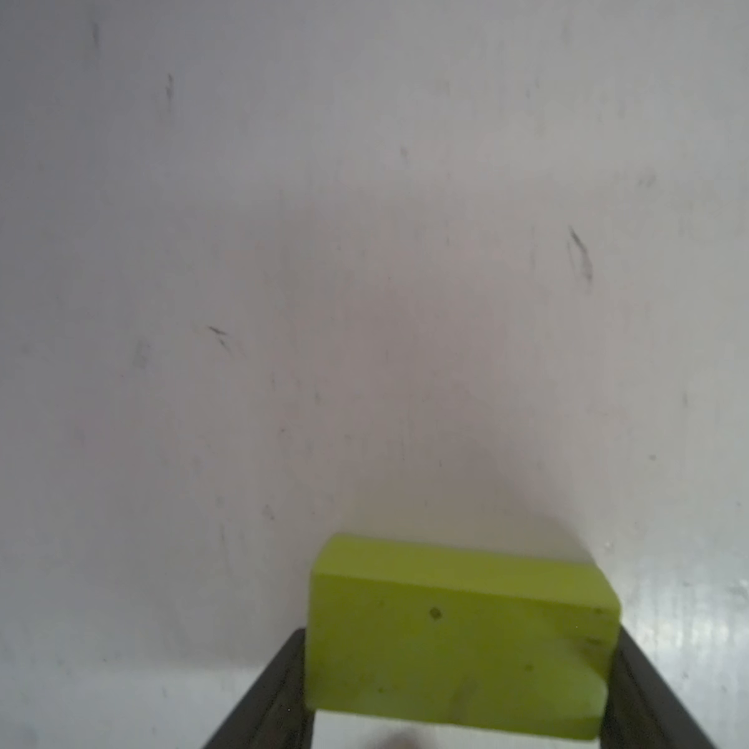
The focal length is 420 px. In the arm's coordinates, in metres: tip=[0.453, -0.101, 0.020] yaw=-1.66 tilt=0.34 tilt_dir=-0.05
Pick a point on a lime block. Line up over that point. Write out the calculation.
Lime block: pixel (460, 638)
Where the gripper would land: (431, 637)
Gap right in the image: about 0.005 m
Gap up in the image: about 0.012 m
Image right, in the arm's axes = (cos(yaw), sin(yaw)) = (cos(-1.66), sin(-1.66)) = (-0.089, -0.996)
Image up, in the arm's axes = (-sin(yaw), cos(yaw)) = (0.996, -0.089)
Move = gap right * image right + gap up * image up = 0.005 * (-0.089, -0.996) + 0.012 * (0.996, -0.089) = (0.012, -0.006) m
Goal = tip + move = (0.453, -0.101) + (0.012, -0.006) = (0.465, -0.107) m
Distance to move = sqrt(0.012^2 + (-0.006)^2) = 0.013 m
Lined up to begin with (within 0.02 m)? 0.013 < 0.02, so yes
